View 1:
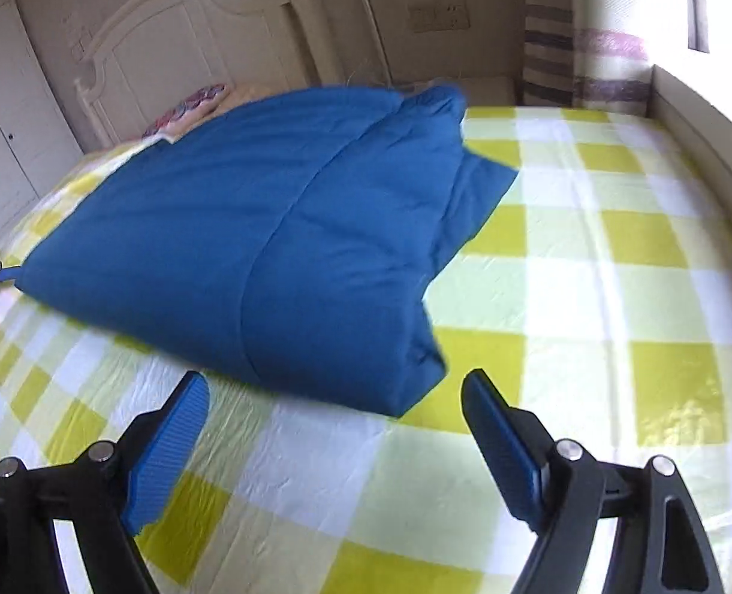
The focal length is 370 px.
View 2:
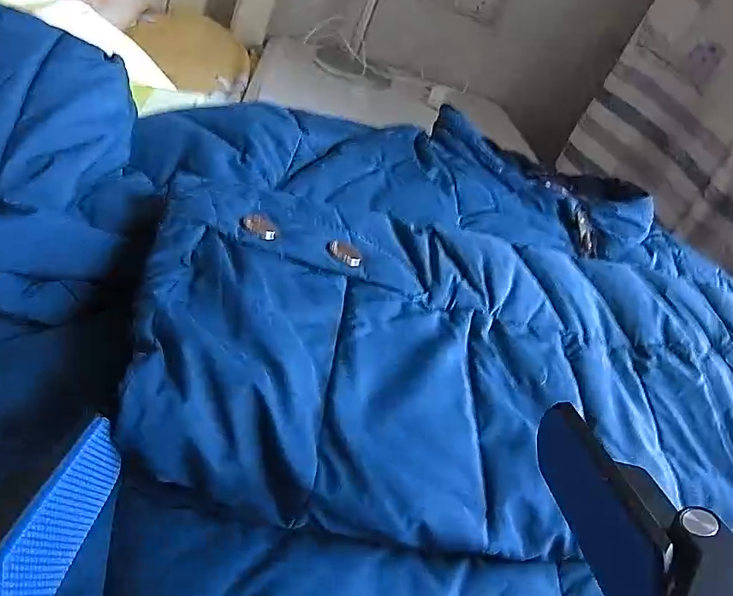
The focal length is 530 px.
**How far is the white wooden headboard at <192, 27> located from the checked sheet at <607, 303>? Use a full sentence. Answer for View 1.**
The estimated distance from the checked sheet at <607, 303> to the white wooden headboard at <192, 27> is 1512 millimetres.

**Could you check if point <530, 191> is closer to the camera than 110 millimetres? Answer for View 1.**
no

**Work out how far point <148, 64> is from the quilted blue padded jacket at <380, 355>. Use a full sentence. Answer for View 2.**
The direct distance between point <148, 64> and the quilted blue padded jacket at <380, 355> works out to 298 millimetres.

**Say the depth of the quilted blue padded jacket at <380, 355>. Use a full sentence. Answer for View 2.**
Seen from the camera, the quilted blue padded jacket at <380, 355> lies at a depth of 151 millimetres.

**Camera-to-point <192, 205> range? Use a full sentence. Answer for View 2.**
From where the picture was taken, point <192, 205> is about 156 millimetres away.

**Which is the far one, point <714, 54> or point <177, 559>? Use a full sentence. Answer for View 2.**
In terms of distance to the camera, between point <714, 54> and point <177, 559> the larger belongs to point <714, 54>.

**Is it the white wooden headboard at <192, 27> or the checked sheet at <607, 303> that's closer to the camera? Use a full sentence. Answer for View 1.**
Looking at the white wooden headboard at <192, 27> and the checked sheet at <607, 303>, the camera sits closer to the checked sheet.

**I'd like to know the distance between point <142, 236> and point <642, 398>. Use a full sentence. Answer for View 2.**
A straight line from point <142, 236> to point <642, 398> would be 204 millimetres long.

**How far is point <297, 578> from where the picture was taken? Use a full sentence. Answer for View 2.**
From where the picture was taken, point <297, 578> is about 119 millimetres away.

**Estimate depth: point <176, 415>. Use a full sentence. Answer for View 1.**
The estimated depth of point <176, 415> from the camera is 87 millimetres.

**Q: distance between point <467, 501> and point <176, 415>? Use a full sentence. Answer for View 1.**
A string stretched from point <467, 501> to point <176, 415> would measure 114 millimetres.

